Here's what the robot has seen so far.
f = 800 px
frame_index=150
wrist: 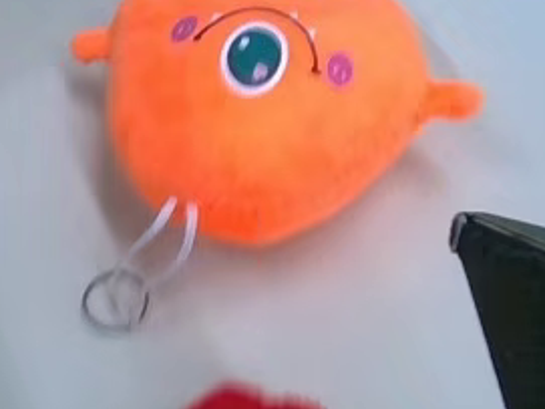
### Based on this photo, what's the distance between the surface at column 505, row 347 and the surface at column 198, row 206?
Approx. 10.2 cm

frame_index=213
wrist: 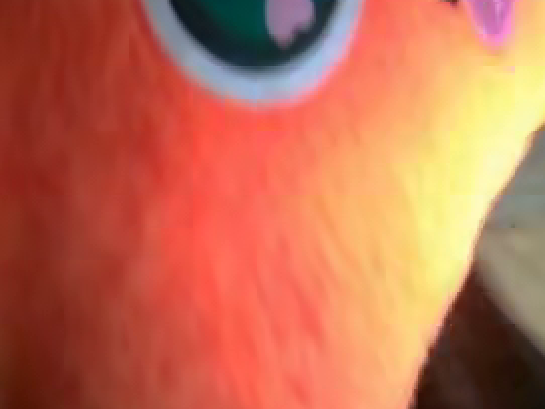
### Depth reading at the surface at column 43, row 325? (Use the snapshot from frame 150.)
Approx. 19.3 cm

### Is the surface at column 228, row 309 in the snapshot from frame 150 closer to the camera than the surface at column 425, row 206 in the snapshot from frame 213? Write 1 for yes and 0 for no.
0

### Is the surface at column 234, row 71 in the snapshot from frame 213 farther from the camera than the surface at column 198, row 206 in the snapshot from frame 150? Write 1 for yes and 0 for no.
0

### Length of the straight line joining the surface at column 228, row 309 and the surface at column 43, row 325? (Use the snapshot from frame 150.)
Approx. 4.6 cm

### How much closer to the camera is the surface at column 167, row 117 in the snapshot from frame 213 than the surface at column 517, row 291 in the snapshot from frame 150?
3.6 cm

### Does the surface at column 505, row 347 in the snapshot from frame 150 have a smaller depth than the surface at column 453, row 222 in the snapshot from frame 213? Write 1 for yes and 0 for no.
0

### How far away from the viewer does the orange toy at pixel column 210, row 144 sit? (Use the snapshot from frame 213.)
Approx. 5.9 cm

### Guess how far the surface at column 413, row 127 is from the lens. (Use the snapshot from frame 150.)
Approx. 21.2 cm

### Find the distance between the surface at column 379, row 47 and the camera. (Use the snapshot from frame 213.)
Approx. 6.8 cm

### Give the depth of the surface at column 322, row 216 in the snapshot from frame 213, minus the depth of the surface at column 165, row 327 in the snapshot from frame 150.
-13.3 cm

